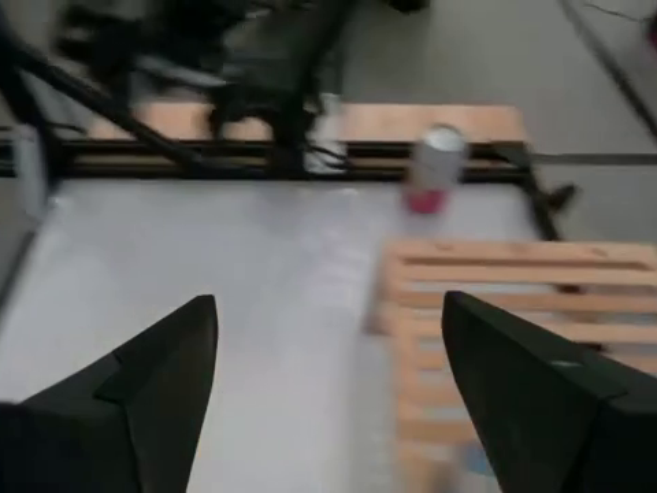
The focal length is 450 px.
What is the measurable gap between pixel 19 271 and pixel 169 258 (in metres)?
0.21

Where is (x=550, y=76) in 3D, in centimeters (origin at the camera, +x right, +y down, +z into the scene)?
(106.2, -82.0, 223.6)

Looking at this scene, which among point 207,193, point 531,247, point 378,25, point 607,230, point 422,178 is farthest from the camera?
point 378,25

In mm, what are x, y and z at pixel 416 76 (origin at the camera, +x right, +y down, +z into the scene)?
(416, -815, 2174)

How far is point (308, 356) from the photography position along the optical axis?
536 mm

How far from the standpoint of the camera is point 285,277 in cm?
59.9

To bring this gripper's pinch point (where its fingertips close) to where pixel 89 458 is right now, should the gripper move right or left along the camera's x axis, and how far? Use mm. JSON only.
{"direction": "left", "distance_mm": 27}

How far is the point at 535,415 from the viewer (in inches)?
2.95

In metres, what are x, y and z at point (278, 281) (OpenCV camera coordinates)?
(-0.068, 0.047, 0.595)

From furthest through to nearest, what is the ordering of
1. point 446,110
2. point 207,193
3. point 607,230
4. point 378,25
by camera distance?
point 378,25 → point 607,230 → point 446,110 → point 207,193

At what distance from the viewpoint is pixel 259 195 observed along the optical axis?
684mm

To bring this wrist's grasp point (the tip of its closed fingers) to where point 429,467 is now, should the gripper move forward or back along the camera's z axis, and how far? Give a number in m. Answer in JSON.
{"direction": "forward", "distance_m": 0.208}

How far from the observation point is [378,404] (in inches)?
20.03

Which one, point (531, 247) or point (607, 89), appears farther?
point (607, 89)

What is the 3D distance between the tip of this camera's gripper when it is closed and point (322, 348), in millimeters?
447

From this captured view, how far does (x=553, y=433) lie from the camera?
7.1cm

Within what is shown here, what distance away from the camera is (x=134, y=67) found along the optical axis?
318 mm

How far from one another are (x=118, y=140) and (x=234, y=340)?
0.41 metres

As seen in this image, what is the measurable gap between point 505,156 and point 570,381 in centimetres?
70.1

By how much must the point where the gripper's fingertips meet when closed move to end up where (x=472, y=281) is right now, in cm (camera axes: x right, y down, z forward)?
(12.6, 1.2, 29.7)

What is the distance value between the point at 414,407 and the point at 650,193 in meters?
1.90

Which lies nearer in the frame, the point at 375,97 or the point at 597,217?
the point at 597,217

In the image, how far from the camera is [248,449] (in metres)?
0.47

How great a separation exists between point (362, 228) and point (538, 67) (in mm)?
2067

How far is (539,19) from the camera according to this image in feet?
8.31

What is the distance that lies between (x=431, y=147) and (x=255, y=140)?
298mm

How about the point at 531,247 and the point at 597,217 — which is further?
the point at 597,217
